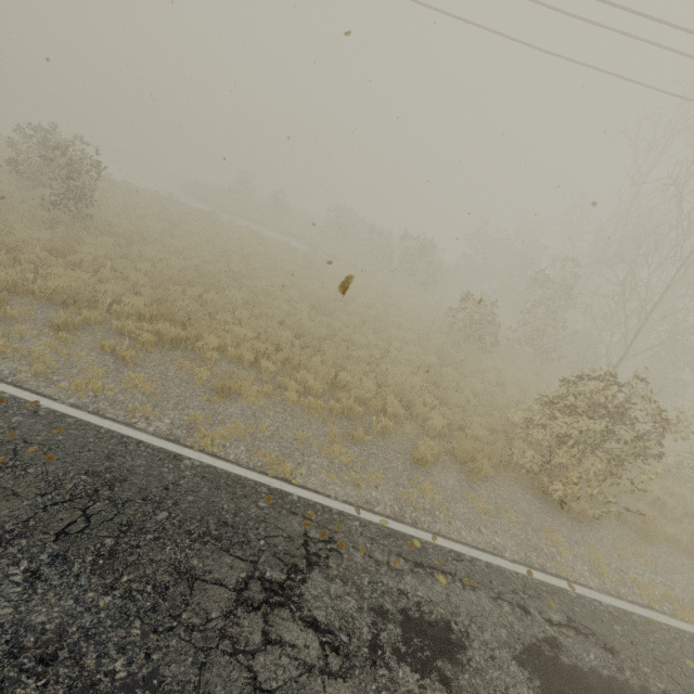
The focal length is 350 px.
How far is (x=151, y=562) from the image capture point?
415 centimetres

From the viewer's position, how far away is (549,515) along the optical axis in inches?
304

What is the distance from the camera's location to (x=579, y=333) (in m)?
18.0

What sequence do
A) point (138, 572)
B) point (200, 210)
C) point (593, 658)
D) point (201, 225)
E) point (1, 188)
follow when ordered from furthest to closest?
1. point (200, 210)
2. point (201, 225)
3. point (1, 188)
4. point (593, 658)
5. point (138, 572)

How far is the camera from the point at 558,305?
611 inches

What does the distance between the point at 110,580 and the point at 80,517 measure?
37.9 inches

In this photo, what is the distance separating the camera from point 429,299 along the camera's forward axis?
865 inches

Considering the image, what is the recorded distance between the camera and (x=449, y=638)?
452 centimetres

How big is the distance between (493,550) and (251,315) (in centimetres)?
924

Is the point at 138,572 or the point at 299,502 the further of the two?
the point at 299,502

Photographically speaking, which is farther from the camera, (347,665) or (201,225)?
(201,225)

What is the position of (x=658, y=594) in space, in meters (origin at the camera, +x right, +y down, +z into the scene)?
(6.02, 4.78, 6.70)

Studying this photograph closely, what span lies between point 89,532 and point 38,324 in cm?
582

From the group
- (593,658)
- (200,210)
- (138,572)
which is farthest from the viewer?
(200,210)

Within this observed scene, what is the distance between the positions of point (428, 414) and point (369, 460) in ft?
9.53

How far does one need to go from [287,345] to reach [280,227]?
72.1 ft

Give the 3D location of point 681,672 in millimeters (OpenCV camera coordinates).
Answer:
(5009, 4879, 5195)

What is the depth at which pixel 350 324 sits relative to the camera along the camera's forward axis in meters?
13.6

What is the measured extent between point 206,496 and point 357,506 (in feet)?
8.10

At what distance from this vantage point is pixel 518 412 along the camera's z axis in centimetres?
983

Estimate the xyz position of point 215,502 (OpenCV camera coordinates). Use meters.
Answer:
(-1.95, 2.31, 5.14)

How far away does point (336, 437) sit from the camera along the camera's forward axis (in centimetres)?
746

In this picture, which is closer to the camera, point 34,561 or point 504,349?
point 34,561
